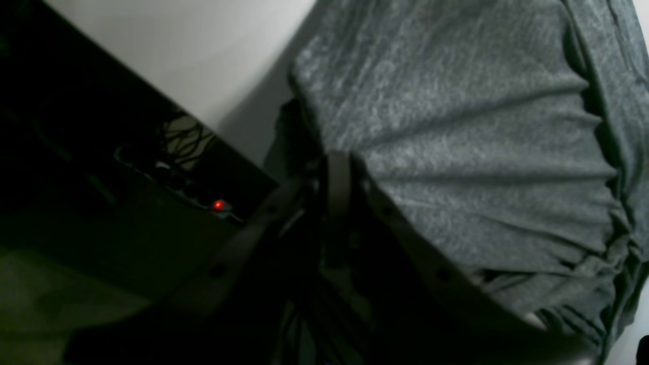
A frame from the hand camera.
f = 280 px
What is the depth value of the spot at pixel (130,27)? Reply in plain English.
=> The distance from the camera to the spot at pixel (130,27) is 11.5 cm.
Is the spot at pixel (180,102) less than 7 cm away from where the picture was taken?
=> nope
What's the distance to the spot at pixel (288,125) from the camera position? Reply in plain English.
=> As far as I can tell, the spot at pixel (288,125) is 13.7 cm from the camera.
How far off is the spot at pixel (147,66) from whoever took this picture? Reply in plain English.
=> Along the camera's viewing axis, the spot at pixel (147,66) is 12.0 cm out.
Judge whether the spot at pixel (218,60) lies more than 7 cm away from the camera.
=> yep
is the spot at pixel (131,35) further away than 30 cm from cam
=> nope
